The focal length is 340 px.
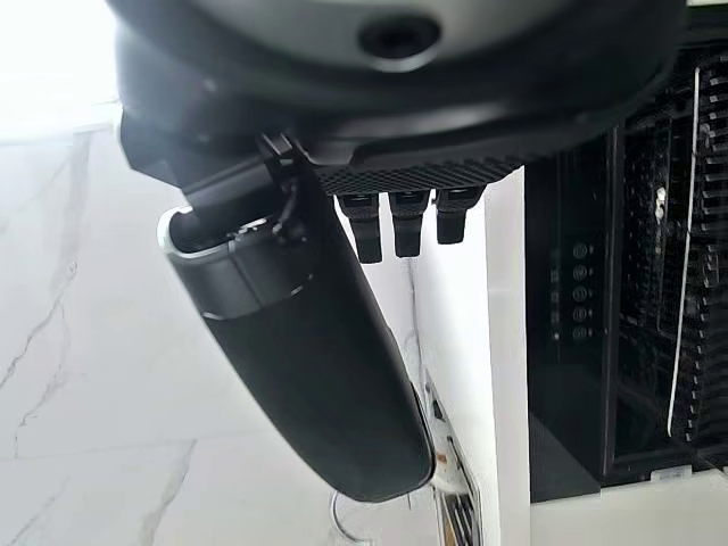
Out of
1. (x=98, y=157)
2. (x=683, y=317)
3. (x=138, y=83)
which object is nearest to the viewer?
(x=138, y=83)

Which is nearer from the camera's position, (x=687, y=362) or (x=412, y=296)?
(x=687, y=362)

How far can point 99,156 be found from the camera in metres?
0.736

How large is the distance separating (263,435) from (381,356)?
95.8 cm

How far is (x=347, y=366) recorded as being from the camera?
0.238ft

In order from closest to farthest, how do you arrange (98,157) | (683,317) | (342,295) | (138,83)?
(138,83)
(342,295)
(683,317)
(98,157)

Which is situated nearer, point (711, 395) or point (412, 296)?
point (711, 395)

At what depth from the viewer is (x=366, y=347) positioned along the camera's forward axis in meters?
0.074

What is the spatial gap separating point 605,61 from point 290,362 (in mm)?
69

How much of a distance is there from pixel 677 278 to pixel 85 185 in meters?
1.058

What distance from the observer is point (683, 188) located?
0.373 m

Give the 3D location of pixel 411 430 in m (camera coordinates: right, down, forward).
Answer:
(0.013, 0.040, 0.093)

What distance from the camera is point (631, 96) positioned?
0.049 m

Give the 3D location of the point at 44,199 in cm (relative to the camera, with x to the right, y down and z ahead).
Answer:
(-70.8, -18.8, 74.9)

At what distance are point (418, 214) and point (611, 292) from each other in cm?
35.5

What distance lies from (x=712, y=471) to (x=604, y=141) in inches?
18.42

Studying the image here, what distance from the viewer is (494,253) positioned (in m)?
0.344

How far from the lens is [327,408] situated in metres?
0.075

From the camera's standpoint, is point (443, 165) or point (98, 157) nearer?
point (443, 165)

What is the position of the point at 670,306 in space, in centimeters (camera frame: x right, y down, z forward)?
(36.1, 2.6, 40.2)

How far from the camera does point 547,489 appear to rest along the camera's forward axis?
1.421ft

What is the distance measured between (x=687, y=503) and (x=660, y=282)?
32.5 cm

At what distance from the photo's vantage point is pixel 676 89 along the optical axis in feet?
1.149
